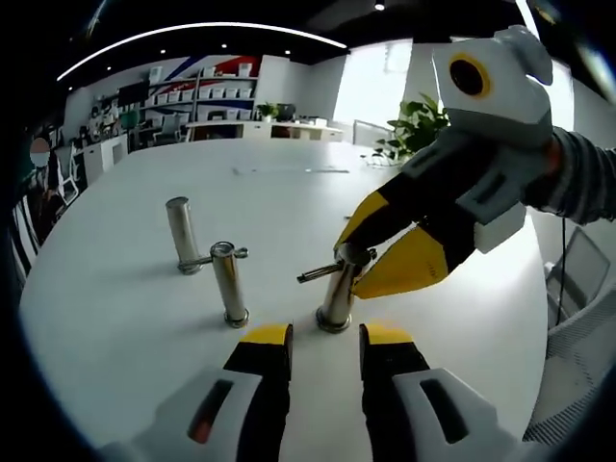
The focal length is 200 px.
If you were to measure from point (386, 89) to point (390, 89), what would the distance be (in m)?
0.082

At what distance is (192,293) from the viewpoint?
135mm

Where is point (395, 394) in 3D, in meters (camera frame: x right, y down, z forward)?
(0.024, 0.052, 0.049)

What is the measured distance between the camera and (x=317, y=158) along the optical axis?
2.049 feet

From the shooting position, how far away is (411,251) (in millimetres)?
88

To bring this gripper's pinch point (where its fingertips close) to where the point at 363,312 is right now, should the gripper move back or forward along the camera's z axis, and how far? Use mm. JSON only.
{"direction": "forward", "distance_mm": 38}

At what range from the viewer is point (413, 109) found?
630 millimetres

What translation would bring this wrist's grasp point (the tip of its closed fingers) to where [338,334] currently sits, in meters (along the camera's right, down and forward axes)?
(0.009, 0.012, 0.018)

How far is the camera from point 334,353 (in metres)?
0.120

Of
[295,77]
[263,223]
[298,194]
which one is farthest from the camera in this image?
[295,77]

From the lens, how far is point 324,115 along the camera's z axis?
4.010 m

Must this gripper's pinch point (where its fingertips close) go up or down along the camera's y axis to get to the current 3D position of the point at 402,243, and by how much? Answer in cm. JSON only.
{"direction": "up", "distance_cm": 5.5}

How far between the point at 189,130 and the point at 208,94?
199.5 centimetres

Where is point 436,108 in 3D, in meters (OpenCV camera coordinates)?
(0.456, -0.503, 0.596)

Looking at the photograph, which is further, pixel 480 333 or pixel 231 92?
pixel 231 92

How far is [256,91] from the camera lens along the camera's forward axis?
12.083ft

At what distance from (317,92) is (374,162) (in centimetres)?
456.4

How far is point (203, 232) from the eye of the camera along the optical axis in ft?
0.665

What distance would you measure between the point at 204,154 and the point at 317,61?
5260mm

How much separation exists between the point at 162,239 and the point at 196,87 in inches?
191.58

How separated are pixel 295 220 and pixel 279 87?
5276mm

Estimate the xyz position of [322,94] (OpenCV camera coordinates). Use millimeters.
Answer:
(39, -3246, 3903)

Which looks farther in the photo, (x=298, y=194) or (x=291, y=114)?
(x=291, y=114)

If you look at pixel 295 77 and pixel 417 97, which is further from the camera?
pixel 295 77

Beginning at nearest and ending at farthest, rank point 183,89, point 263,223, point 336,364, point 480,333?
point 336,364, point 480,333, point 263,223, point 183,89

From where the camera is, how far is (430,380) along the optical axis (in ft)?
0.165

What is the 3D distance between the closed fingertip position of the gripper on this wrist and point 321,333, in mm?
20
